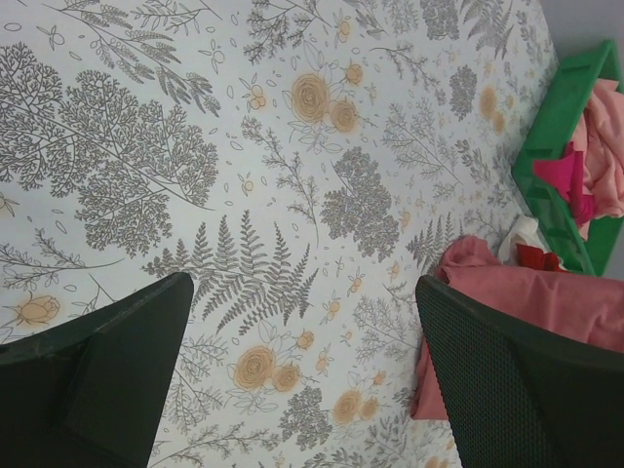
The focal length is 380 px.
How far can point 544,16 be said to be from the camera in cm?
53.8

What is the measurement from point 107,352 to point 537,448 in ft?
0.31

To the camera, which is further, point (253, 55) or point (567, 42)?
point (567, 42)

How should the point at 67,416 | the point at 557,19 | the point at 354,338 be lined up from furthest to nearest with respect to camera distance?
the point at 557,19 > the point at 354,338 > the point at 67,416

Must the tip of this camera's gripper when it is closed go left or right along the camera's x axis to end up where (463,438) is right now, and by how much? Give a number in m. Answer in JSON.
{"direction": "right", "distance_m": 0.046}

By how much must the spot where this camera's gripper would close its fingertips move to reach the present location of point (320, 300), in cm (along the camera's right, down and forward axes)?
(1.7, 4.3, 22.0)

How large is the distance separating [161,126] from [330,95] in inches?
5.91

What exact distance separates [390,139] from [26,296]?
32.9cm

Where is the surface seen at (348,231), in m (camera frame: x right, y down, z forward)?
(0.043, -0.006, 0.375)

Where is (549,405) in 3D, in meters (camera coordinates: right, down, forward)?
(0.044, 0.030, 0.068)

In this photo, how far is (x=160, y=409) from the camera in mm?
122

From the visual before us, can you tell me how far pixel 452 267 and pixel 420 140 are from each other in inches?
6.45

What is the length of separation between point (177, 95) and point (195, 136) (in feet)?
0.09

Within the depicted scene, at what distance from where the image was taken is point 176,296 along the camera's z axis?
0.14 meters

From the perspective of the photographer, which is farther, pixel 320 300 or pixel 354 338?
pixel 354 338

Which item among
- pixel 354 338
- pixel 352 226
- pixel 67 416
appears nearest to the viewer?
pixel 67 416

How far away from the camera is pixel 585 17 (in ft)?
1.75

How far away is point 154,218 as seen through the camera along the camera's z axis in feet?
0.85

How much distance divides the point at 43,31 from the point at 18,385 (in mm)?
222

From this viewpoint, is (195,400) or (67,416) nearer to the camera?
(67,416)

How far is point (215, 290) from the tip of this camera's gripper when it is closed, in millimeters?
166

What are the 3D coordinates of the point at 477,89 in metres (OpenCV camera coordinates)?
(0.212, -0.182, 0.466)

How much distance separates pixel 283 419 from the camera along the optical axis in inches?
14.50

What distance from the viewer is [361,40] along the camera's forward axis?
1.121 ft

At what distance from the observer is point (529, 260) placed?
0.53 metres

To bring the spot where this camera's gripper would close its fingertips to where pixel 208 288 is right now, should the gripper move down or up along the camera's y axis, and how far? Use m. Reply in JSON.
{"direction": "down", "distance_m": 0.021}

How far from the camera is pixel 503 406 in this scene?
84 millimetres
